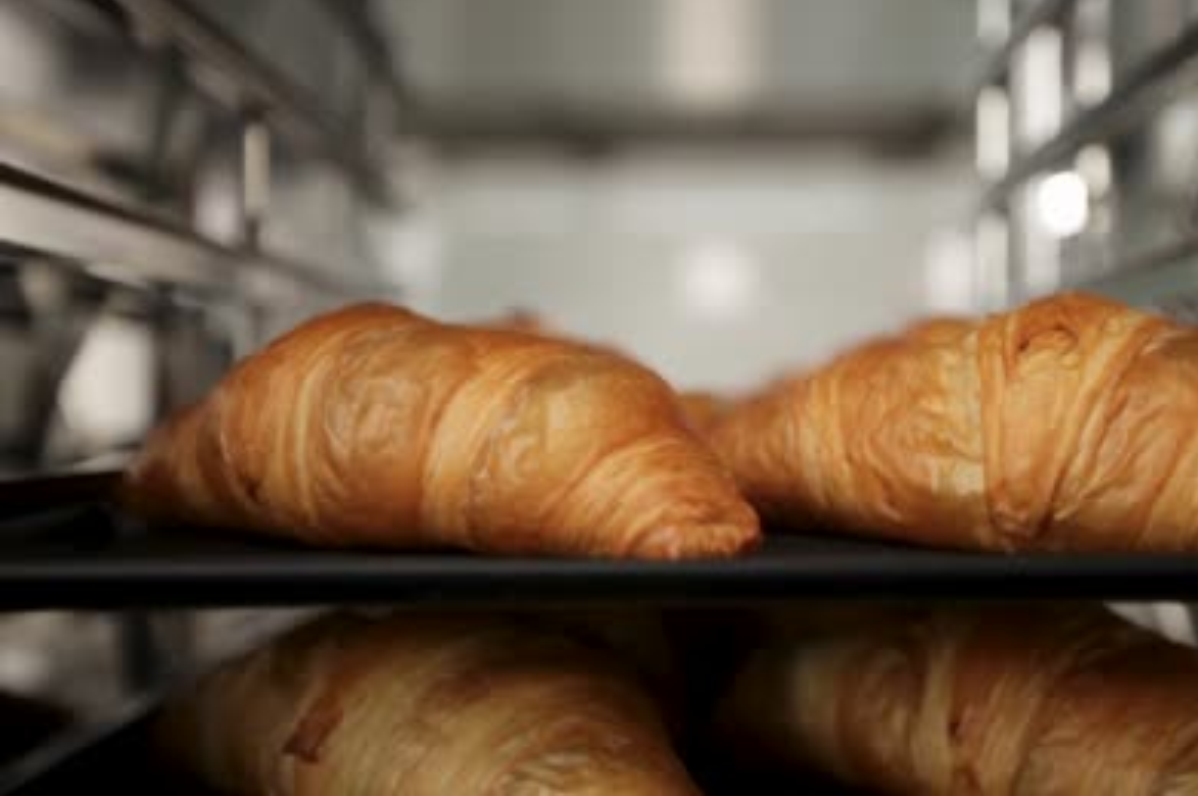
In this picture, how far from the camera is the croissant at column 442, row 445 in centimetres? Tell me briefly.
49.0 cm or so.
